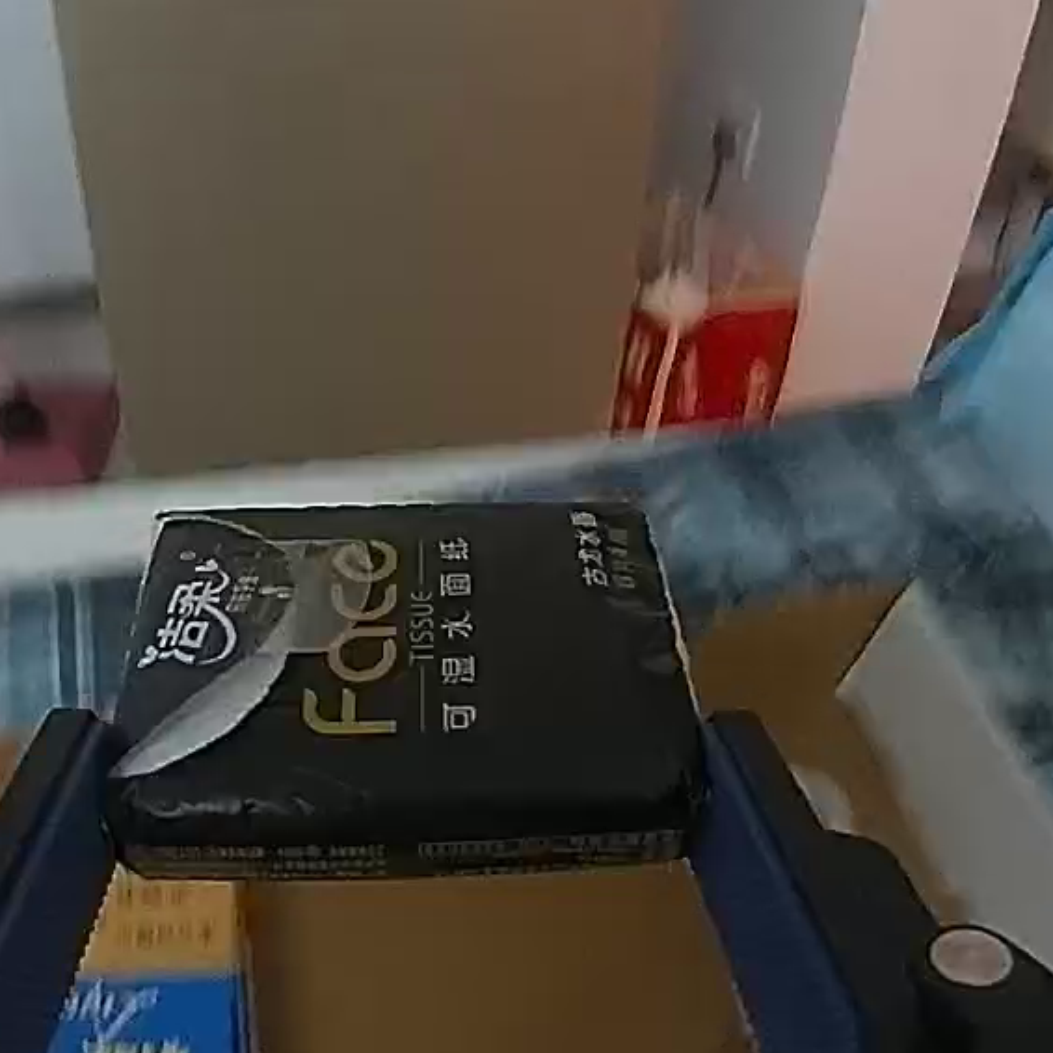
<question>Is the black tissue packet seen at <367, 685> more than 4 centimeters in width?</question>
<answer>yes</answer>
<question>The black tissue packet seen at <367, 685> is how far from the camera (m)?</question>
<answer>0.120</answer>
